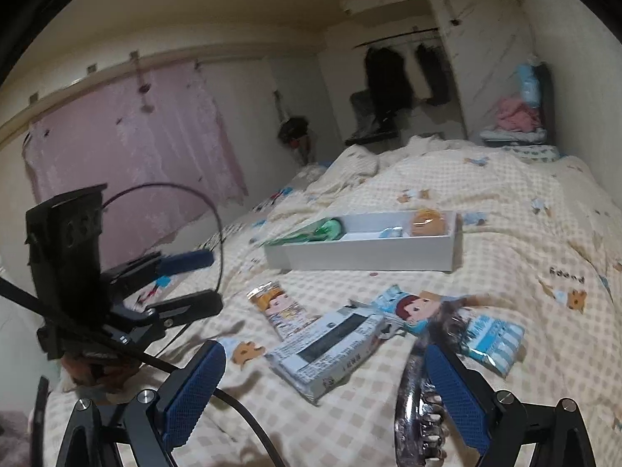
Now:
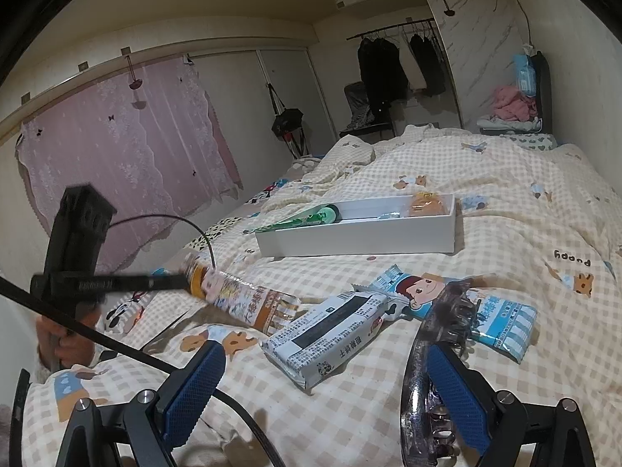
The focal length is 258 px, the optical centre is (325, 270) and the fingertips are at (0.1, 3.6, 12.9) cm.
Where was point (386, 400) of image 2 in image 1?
[383, 408]
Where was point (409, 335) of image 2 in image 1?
[405, 351]
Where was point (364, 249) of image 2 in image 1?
[367, 265]
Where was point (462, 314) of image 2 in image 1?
[453, 332]
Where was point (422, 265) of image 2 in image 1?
[421, 283]
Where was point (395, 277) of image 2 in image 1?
[395, 295]
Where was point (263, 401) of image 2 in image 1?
[273, 408]
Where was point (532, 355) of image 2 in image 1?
[517, 370]
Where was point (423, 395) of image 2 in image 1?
[414, 403]
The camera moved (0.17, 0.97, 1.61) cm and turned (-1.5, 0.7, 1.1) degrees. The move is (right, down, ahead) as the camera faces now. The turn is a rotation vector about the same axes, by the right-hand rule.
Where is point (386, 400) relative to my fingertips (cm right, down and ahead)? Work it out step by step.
Same point in image 1: (383, 408)
Lens distortion: too large to triangulate
Depth by eye ≈ 11.7 cm
Right of the camera ≈ 3.1 cm
Down from the camera ≈ 6.7 cm
From the fingertips = (right, down, depth) − fingertips = (3.1, 6.7, 11.7) − (0.1, 3.6, 12.9) = (3.0, 3.1, -1.2) cm
Is that point where the fingertips would close? no
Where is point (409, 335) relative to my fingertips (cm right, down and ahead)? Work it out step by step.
Same point in image 1: (405, 351)
Lens distortion: small
Corrected for the turn = (405, 351) rotated by (1.5, -0.7, -1.1) degrees = (402, 342)
Shift in x = 402 − 409 = -7 px, too small to triangulate
Depth by eye ≈ 15.1 cm
Right of the camera ≈ 5.2 cm
Down from the camera ≈ 4.1 cm
From the fingertips = (right, down, depth) − fingertips = (5.2, 4.1, 15.1) − (0.1, 3.6, 12.9) = (5.1, 0.5, 2.2) cm
Is that point where the fingertips would close? no
